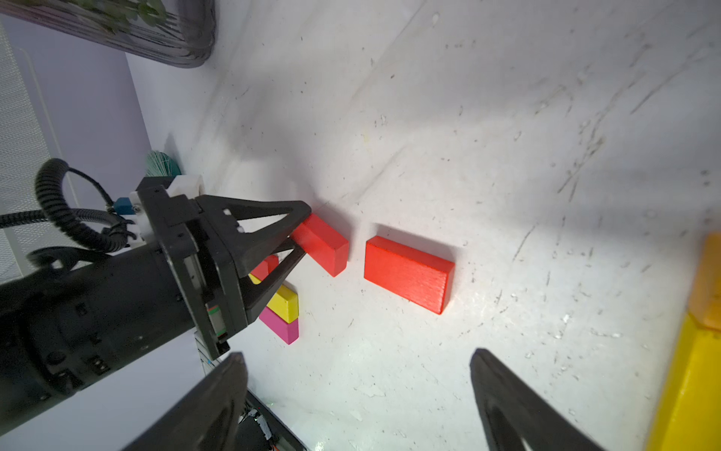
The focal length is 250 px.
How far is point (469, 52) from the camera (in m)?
0.124
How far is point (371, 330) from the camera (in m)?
0.217
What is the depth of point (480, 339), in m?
0.157
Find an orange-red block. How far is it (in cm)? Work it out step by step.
Location: (407, 267)
Edge pixels: (365, 258), (450, 290)
Size in the image = √((450 − 365)² + (290 − 258)²) = 91 px
True size ≈ 5.9 cm
Distance from the camera = focal length × true size / size in the image = 250 × 5.9 / 91 = 16.2 cm
